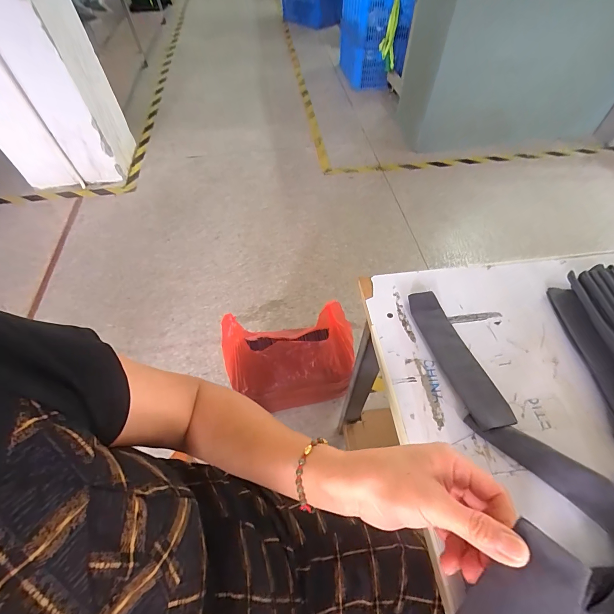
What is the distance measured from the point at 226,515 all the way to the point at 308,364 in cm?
61.0

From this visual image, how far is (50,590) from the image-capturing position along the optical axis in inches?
6.41

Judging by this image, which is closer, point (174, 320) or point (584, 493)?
point (584, 493)

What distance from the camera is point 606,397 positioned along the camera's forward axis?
365 mm

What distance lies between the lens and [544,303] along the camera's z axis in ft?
1.443

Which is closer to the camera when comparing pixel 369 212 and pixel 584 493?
pixel 584 493

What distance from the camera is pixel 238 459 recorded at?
12.70 inches

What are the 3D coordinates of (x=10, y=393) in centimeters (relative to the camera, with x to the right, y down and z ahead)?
(-16.9, 4.9, 18.3)

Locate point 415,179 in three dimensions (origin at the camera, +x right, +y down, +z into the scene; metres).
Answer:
(0.559, -0.654, 1.647)

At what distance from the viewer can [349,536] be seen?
0.475 metres

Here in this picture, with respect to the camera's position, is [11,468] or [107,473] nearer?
[11,468]

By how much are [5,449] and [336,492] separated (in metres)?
0.218

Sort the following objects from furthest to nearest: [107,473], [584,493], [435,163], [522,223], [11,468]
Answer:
[435,163] > [522,223] > [584,493] > [107,473] > [11,468]

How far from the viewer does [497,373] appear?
15.32 inches

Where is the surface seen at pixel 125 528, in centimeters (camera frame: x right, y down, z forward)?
(-11.2, 13.7, 19.8)

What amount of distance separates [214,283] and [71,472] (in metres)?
1.351

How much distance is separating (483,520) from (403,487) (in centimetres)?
5.5

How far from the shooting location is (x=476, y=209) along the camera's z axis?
1.727m

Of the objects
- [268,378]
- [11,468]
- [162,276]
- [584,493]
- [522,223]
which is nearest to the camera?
[11,468]

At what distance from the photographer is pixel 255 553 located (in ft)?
1.153

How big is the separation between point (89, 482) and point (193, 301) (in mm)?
1301

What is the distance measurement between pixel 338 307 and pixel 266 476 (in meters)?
0.584

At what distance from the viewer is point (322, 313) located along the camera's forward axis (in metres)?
0.895
